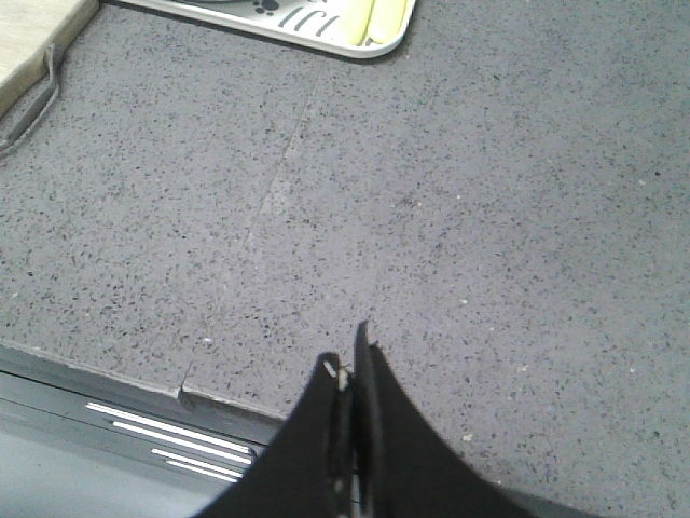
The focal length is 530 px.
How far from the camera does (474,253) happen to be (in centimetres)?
31.1

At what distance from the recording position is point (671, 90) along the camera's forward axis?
0.39m

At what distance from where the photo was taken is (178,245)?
301 millimetres

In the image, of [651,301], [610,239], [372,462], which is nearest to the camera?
[372,462]

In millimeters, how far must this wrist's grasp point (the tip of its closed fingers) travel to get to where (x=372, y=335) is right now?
166

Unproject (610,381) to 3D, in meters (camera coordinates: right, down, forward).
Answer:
(0.139, 0.069, 0.276)

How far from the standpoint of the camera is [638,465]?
25.5 centimetres

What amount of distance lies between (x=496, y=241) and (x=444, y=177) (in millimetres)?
53

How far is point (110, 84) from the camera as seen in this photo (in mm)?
362

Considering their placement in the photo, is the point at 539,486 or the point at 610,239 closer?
the point at 539,486

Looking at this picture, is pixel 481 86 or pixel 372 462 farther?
pixel 481 86

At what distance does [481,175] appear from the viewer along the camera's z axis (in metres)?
0.34

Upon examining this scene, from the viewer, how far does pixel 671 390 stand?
275 millimetres

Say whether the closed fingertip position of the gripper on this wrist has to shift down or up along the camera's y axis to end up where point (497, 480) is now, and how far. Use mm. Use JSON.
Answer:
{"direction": "down", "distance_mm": 77}

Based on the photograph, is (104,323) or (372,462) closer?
(372,462)

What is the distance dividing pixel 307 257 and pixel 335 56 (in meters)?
0.17

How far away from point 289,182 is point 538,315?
16.4 centimetres

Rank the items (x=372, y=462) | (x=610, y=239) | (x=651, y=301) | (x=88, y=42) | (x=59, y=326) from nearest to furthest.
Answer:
(x=372, y=462)
(x=59, y=326)
(x=651, y=301)
(x=610, y=239)
(x=88, y=42)

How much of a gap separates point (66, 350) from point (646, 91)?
413 millimetres

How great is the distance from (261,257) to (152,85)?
155 mm

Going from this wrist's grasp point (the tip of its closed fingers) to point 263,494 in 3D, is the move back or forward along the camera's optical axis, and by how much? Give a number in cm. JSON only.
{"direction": "back", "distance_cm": 5.1}

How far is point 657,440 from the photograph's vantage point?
26.2cm

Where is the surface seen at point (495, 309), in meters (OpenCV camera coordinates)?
(0.085, 0.034, 0.293)

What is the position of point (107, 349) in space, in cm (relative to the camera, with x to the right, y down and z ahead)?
(-11.8, 5.2, 26.9)

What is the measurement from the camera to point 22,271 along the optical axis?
0.946ft

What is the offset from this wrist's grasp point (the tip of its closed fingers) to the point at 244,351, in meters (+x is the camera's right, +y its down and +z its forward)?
(-0.053, 0.022, 0.156)
